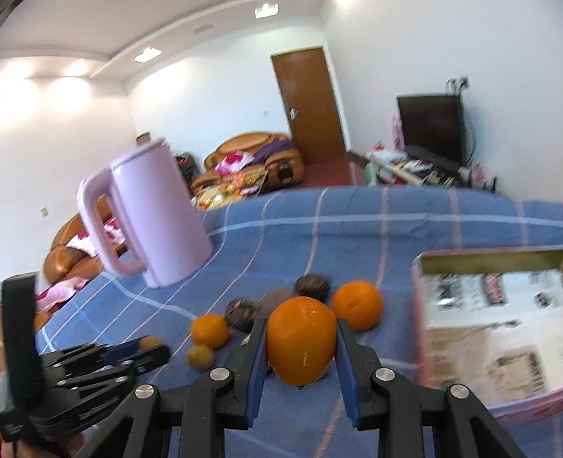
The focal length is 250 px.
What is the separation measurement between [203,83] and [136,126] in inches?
57.30

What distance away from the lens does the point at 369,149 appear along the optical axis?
319.6 centimetres

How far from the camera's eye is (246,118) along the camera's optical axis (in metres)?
3.966

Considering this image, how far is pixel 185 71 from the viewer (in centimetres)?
358.4

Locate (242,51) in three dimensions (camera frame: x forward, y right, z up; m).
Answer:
(3.511, -0.699, 3.024)

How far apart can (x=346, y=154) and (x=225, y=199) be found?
299.4 cm

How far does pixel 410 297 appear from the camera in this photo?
0.218m

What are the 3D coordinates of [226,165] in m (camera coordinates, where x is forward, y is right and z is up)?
(3.384, -0.755, 0.877)

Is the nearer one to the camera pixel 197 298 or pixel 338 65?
pixel 197 298

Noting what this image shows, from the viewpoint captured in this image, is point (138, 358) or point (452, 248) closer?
point (138, 358)

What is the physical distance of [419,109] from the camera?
1.440 metres

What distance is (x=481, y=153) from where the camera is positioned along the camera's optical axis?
110.3 centimetres

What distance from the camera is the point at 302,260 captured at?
32.1 cm

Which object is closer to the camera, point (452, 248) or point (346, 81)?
point (452, 248)

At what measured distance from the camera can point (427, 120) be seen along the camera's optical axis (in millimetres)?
1397

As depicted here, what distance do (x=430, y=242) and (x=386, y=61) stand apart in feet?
8.059

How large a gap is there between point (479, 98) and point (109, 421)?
1681 millimetres

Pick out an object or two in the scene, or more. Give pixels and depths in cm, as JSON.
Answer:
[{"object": "open pink tin box", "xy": [511, 265], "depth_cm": 17.5}, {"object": "sofa", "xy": [255, 161], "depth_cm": 346.2}]
